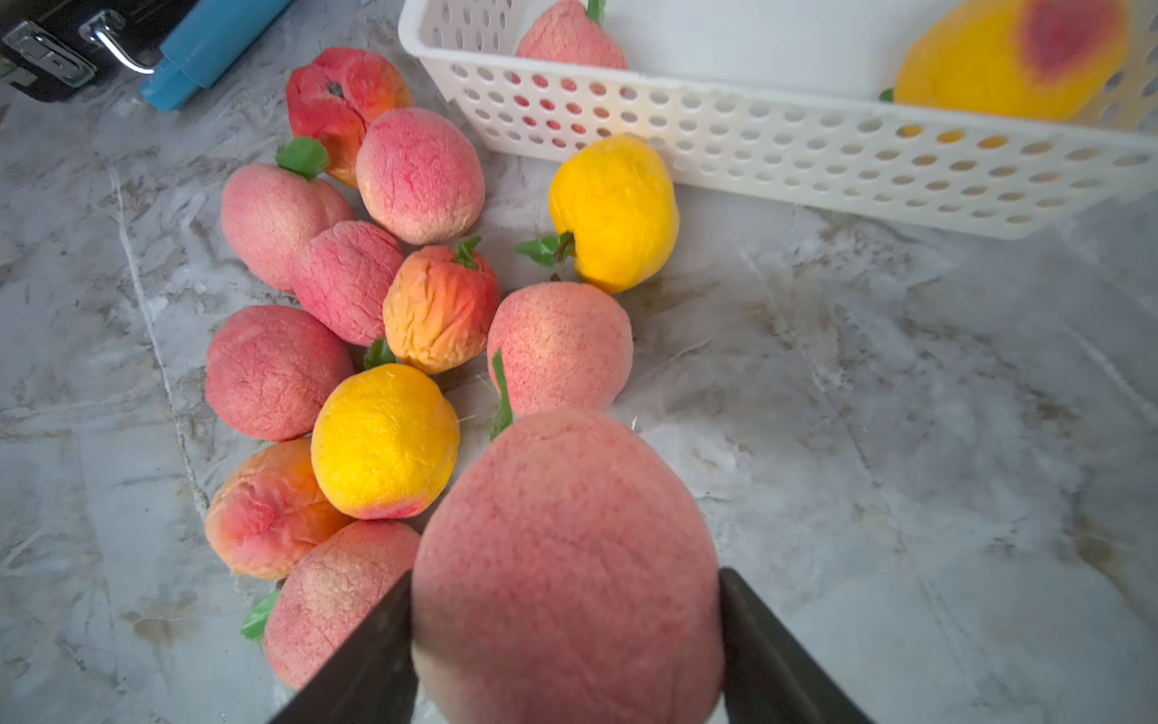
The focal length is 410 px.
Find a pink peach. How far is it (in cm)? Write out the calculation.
Pixel: (279, 209)
Edge pixels: (240, 258), (306, 180)
Size in the image = √((306 - 240)² + (258 - 180)²) = 102 px
Physical size ≈ 5.5 cm
Distance = focal length · physical size / size in the image = 410 · 5.5 / 102 = 22.1 cm
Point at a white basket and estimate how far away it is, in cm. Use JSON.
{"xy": [822, 152], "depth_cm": 18.1}
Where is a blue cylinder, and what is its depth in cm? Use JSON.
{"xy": [219, 28], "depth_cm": 30.3}
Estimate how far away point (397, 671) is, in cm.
7.9
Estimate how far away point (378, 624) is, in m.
0.076
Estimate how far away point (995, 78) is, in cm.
17.5
